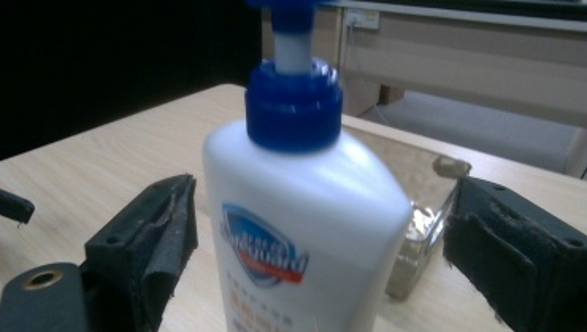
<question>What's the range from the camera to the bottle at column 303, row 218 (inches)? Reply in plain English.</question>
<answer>About 4.8 in from the camera.</answer>
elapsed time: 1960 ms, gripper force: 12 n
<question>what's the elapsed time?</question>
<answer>1960 ms</answer>
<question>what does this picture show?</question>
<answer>a white pump bottle with a blue top stands on a light wooden table between two black gripper fingers.</answer>
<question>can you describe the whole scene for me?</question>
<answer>a white bottle with a blue pump sits on a light wood-look table, with black gripper fingers on either side of it. behind it is a clear, shiny container-like object. further back there's a dark area on the left and a pale desk or panel with a socket and cable on the right.</answer>
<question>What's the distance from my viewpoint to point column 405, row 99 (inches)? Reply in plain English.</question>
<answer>97.1 in or so.</answer>
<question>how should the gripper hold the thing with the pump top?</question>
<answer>around the body, gently and upright</answer>
